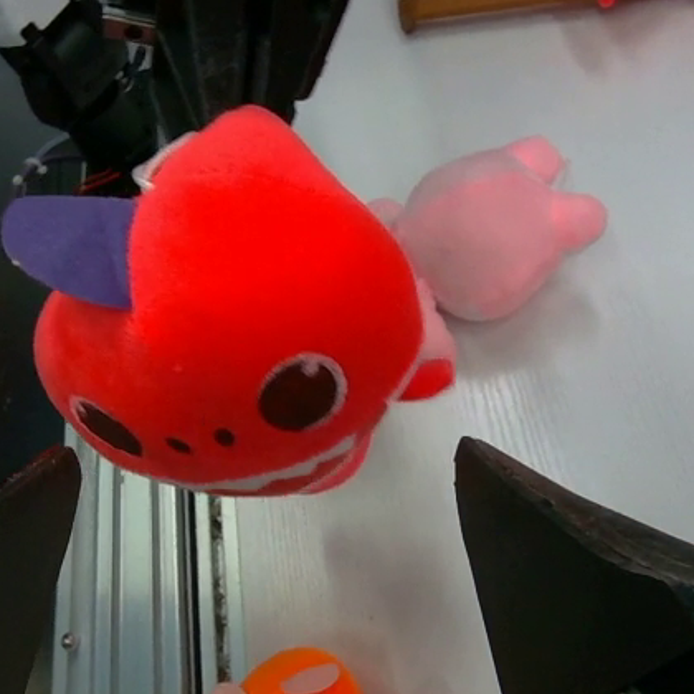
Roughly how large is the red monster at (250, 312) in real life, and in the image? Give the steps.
Physical size ≈ 10.2 cm
Endpoints: (50, 395), (400, 250)
Size in pixels = √((400 - 50)² + (395 - 250)²) = 379 px
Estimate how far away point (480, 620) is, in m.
0.36
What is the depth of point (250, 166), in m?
0.16
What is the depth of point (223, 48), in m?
0.18
